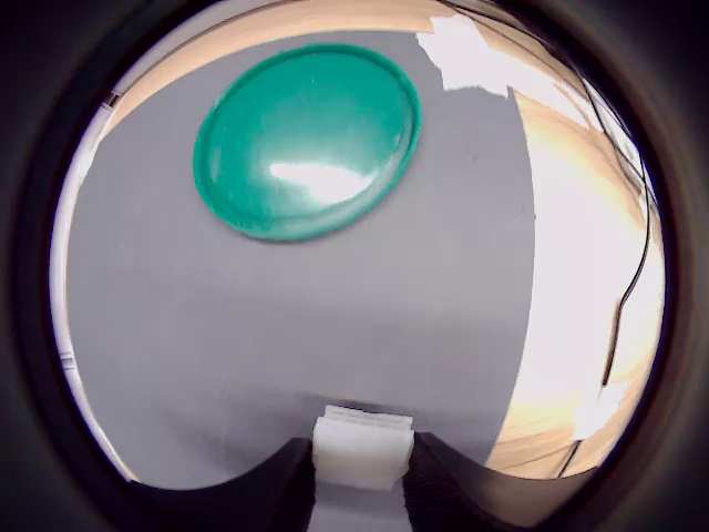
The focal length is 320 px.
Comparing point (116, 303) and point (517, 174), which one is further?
point (116, 303)

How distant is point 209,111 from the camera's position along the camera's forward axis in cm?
9.6

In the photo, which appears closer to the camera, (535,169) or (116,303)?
(535,169)

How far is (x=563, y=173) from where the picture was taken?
0.087 m

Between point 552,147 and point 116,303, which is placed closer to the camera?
point 552,147

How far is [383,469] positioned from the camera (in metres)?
0.070

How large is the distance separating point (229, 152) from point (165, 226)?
4.3 centimetres

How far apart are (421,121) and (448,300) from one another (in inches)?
2.29

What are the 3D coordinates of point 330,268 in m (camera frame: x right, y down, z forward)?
(-0.008, -0.002, 0.096)

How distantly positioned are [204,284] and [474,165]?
10.3 cm

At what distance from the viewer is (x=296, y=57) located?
0.317 ft

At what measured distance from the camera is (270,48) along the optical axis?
4.09 inches

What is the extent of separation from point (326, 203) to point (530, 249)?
6.9 centimetres

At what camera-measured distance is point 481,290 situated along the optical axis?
0.299 ft

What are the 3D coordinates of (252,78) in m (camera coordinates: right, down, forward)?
(-0.046, -0.086, 0.098)

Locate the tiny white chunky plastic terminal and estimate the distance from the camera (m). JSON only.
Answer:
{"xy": [362, 447], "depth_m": 0.071}

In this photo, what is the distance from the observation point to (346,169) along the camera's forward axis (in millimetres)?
94

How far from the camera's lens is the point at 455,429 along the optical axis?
91 millimetres
